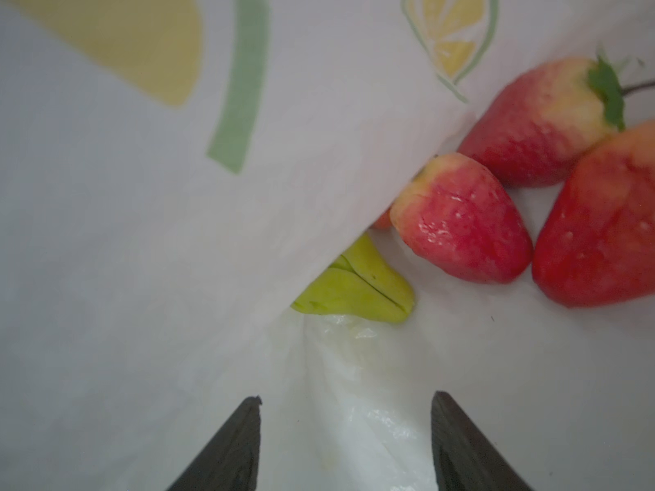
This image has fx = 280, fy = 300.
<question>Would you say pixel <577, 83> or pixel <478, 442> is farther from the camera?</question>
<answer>Pixel <577, 83></answer>
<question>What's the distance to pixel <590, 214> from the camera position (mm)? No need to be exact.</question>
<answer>106 millimetres</answer>
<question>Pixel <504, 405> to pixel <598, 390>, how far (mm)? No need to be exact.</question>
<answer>35 millimetres</answer>
